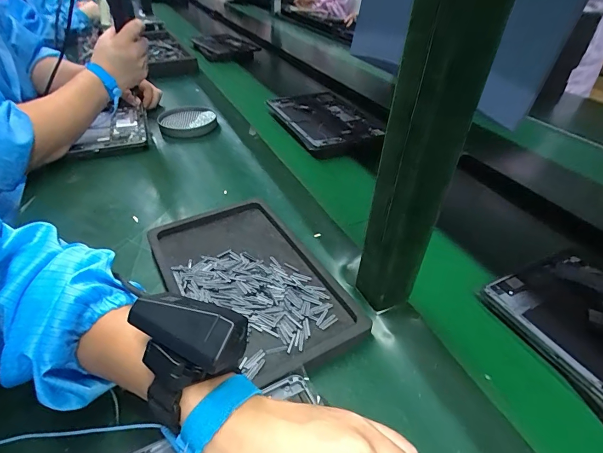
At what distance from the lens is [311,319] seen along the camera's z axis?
1.128 feet

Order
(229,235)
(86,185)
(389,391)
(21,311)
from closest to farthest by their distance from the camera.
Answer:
(21,311), (389,391), (229,235), (86,185)

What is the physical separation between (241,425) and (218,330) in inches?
2.17

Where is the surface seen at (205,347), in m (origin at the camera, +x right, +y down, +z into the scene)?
(-0.054, 0.068, 0.199)

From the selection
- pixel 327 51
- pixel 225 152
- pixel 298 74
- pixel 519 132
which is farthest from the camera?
pixel 327 51

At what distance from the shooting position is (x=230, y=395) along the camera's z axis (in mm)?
218

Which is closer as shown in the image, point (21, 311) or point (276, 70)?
point (21, 311)

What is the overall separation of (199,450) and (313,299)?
18.4 cm

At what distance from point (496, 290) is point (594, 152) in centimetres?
51.1

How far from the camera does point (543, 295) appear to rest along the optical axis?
1.273 ft

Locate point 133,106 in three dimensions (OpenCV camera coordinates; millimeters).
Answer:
(-352, -252, 750)

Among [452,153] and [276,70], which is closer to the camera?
[452,153]

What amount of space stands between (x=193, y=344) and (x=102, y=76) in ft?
2.02

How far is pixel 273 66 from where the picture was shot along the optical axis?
4.016ft

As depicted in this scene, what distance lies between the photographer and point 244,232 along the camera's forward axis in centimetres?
45.4

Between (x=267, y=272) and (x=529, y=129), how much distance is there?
64.9 centimetres

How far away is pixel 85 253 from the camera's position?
27.3 centimetres

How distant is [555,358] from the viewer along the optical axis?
32.4 cm

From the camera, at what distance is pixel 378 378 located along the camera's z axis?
1.032 ft

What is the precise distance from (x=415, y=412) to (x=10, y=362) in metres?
0.30

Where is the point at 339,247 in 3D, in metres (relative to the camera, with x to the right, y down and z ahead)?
(0.048, 0.026, 0.444)

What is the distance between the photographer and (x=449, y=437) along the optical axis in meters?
0.28

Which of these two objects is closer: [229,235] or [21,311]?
[21,311]
